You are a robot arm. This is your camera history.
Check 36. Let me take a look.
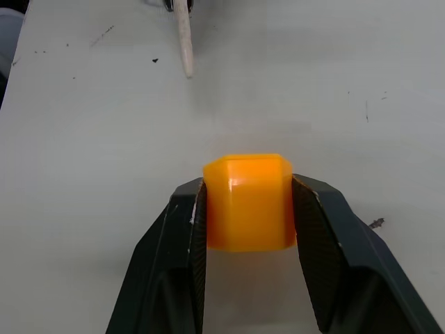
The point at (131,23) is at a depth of 13.8 centimeters.
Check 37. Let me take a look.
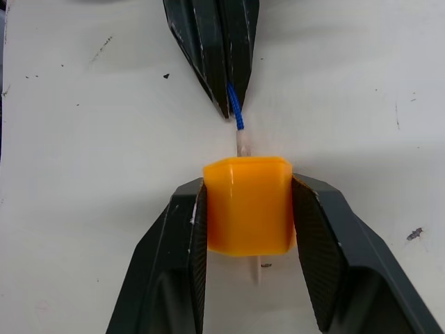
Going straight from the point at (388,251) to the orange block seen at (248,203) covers 3.9 centimeters.
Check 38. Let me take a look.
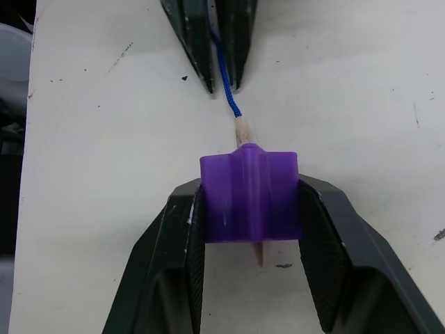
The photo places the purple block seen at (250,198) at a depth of 8.1 centimeters.
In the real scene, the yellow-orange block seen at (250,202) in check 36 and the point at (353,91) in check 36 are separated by 7.8 centimeters, point to point.
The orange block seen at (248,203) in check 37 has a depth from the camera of 8.6 centimeters.
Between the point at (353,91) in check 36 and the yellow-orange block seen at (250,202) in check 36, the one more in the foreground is the yellow-orange block seen at (250,202) in check 36.
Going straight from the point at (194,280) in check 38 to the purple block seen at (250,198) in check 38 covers 2.9 centimeters.
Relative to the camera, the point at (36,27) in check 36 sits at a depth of 14.0 centimeters.
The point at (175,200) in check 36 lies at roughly 7.5 centimeters from the camera.
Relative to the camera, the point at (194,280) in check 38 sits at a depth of 6.5 centimeters.
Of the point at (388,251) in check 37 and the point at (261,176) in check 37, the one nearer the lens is the point at (388,251) in check 37.
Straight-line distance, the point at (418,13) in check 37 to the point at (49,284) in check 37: 19.7 centimeters.
